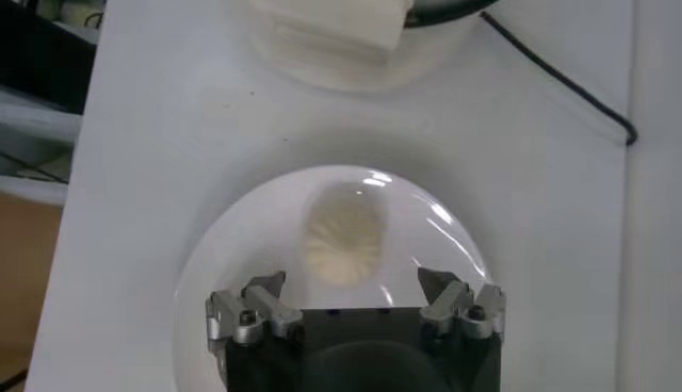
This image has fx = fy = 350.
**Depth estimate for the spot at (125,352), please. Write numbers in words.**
thirty-three centimetres

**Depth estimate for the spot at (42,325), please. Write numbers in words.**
thirty-three centimetres

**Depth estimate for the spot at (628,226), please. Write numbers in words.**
forty centimetres

